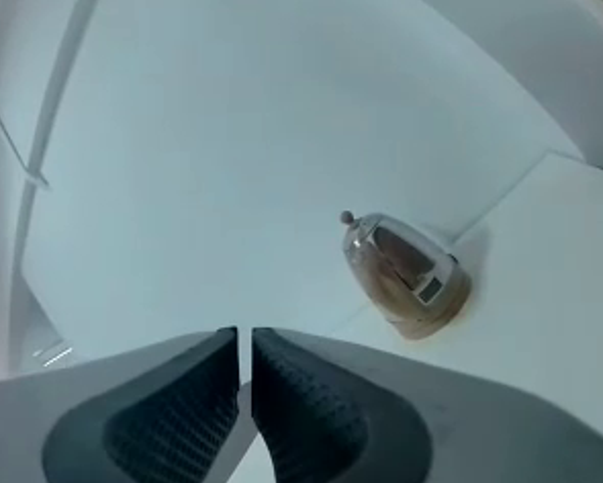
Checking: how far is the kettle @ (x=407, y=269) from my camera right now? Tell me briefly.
The depth is 473mm.

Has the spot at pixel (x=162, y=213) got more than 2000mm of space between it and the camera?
no

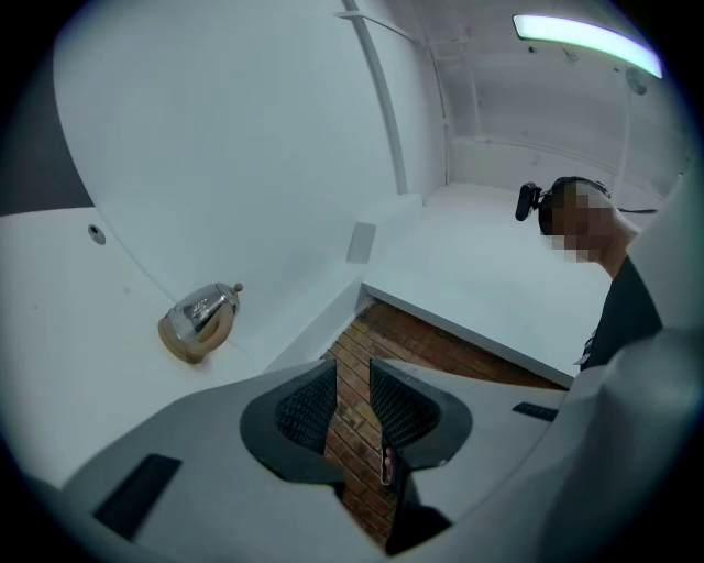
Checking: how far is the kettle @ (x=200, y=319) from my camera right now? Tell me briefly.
The depth is 293mm.

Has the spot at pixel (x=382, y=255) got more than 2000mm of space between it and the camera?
no

